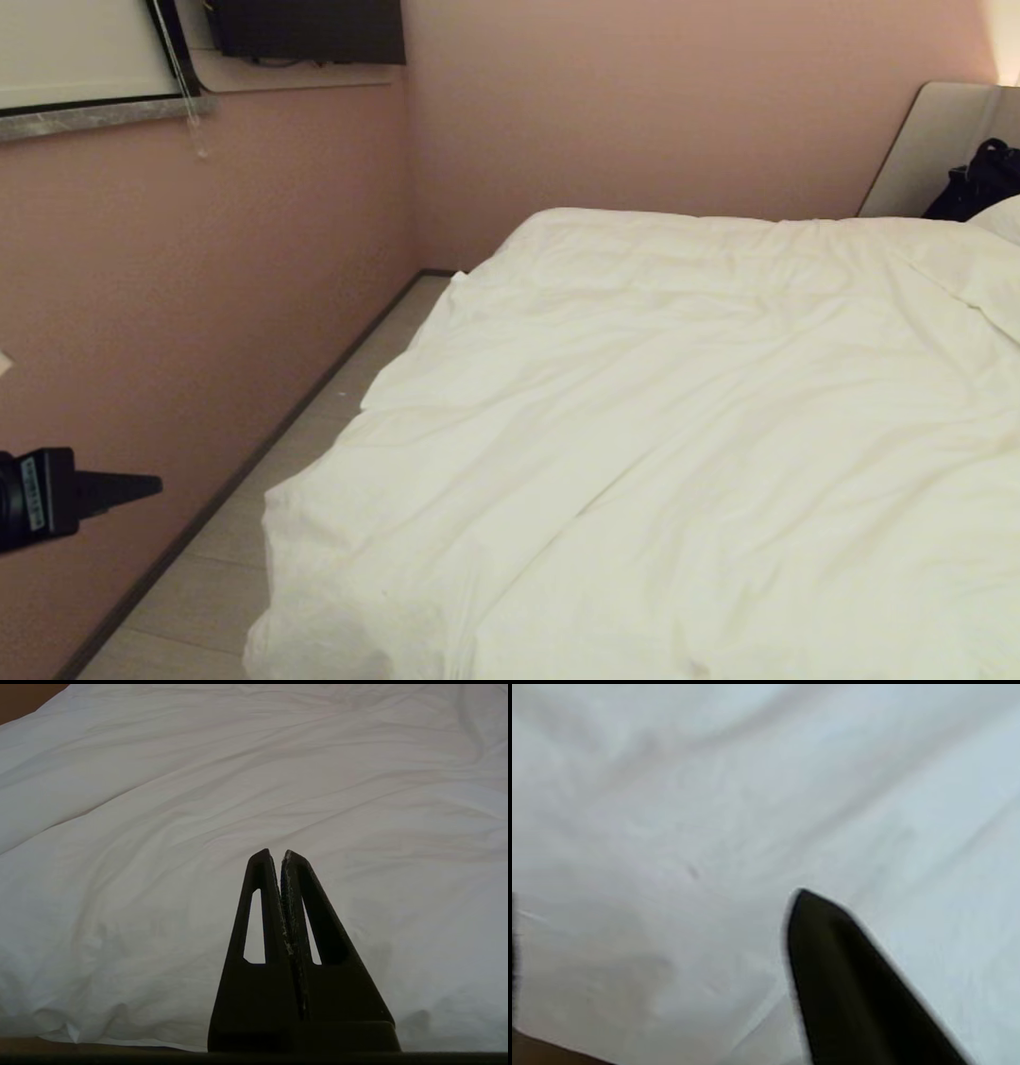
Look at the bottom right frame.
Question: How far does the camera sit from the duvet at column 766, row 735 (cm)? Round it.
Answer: About 42 cm from the camera.

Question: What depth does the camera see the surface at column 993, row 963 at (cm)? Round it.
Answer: Roughly 53 cm.

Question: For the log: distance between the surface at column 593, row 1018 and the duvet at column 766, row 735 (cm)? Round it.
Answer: Approximately 23 cm.

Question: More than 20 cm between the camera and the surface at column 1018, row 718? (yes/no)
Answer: yes

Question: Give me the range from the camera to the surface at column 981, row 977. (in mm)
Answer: It's about 527 mm away.

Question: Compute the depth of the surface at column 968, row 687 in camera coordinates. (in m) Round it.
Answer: Approximately 0.49 m.

